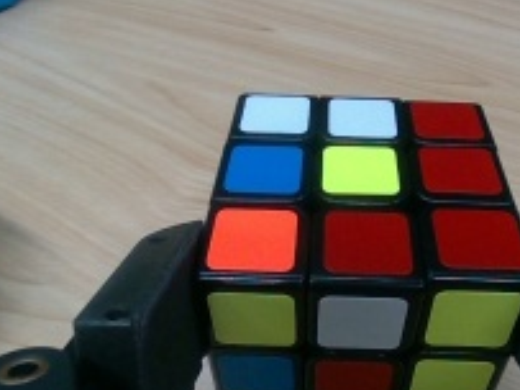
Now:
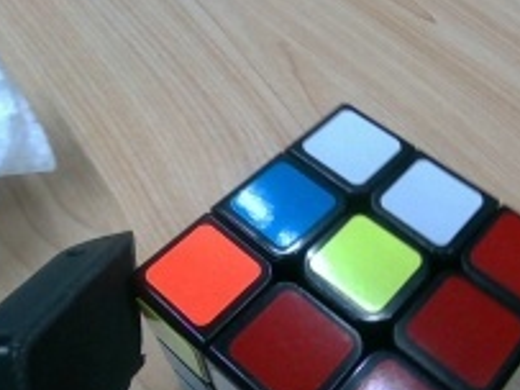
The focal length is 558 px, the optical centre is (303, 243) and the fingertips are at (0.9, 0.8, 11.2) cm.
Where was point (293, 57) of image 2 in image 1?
[166, 91]
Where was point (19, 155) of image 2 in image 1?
out of view
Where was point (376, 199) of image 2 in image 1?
[327, 134]
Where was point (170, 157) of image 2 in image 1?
[90, 202]
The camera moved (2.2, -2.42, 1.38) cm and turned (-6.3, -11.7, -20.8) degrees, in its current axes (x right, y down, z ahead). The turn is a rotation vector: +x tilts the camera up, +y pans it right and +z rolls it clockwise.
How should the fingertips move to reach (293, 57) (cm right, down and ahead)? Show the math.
In image 1: (166, 91)
Lens distortion: small
Without the rotation = (166, 91) rotated by (6.3, 11.7, 20.8) degrees = (352, 8)
Parallax in x = 352 - 293 = 59 px
Pixels from centre = 352 - 303 = 49 px
Depth = (focal length * move right - pixels from centre * move ahead) / parallax = (558 * 2.2 - 49 * 1.38) / 59 = (1227.6 - 67.62) / 59 = 1159.98 / 59 = 19.7 cm
Right of the camera = (x - centre x) * depth / focal length = (293 - 303) * 19.7 / 558 = -0.4 cm
Down from the camera = (y - centre y) * depth / focal length = (57 - 243) * 19.7 / 558 = -6.6 cm
Offset = (right, down, depth) - fingertips = (-0.4, -6.6, 19.7) - (0.9, 0.8, 11.2) = (-1.3, -7.4, 8.5) cm
Between the fingers? no
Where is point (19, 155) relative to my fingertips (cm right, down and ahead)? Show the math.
In image 1: out of view, so can't triangulate
Estimated depth ≈ 13.6 cm
Right of the camera = (x - centre x) * depth / focal length = (19 - 303) * 13.6 / 558 = -6.9 cm
Down from the camera = (y - centre y) * depth / focal length = (155 - 243) * 13.6 / 558 = -2.1 cm
Offset = (right, down, depth) - fingertips = (-6.9, -2.1, 13.6) - (0.9, 0.8, 11.2) = (-7.8, -2.9, 2.4) cm
Between the fingers? no
